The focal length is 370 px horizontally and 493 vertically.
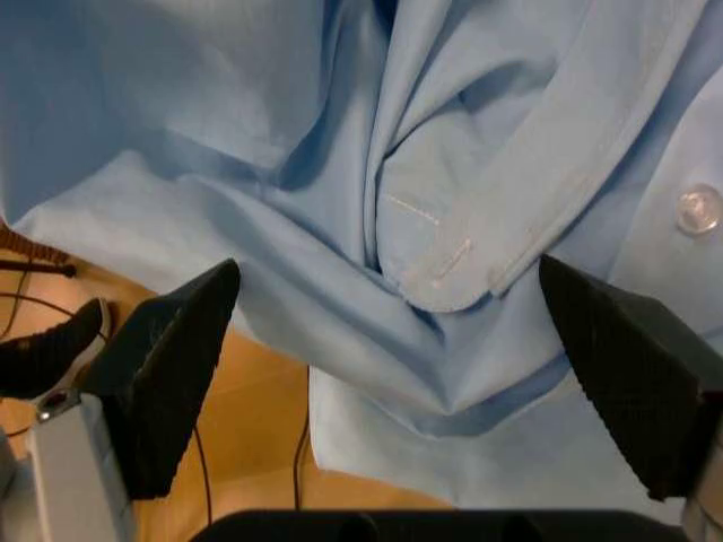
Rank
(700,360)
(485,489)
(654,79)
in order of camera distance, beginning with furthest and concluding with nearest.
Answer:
(485,489), (654,79), (700,360)

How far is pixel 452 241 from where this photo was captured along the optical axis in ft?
0.457

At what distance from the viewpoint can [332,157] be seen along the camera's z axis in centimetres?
15.9

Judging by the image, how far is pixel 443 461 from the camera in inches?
6.03

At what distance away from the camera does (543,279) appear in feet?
0.401

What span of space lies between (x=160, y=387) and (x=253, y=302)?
5.5 cm

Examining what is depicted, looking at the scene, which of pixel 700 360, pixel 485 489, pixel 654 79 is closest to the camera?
pixel 700 360

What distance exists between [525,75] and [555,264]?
59 mm

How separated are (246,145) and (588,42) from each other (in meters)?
0.131

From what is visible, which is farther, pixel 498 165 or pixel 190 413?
pixel 498 165

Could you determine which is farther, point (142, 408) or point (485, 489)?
point (485, 489)

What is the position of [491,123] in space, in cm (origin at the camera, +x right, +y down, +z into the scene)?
(5.4, -4.5, 14.6)

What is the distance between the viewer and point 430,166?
0.146 meters

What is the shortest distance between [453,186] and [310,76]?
6.7 cm

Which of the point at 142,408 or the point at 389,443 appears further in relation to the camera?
the point at 389,443

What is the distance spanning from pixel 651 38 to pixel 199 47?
14.8 cm

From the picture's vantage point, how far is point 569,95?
0.125 m

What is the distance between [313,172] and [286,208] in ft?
0.055

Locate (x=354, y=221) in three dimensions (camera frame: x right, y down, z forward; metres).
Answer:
(-0.002, -0.016, 0.155)

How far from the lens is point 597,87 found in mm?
120

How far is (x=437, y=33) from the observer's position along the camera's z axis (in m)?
0.138

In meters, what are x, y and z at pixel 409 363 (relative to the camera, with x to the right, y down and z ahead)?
(0.019, 0.025, 0.137)

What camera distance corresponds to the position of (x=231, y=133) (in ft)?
0.511
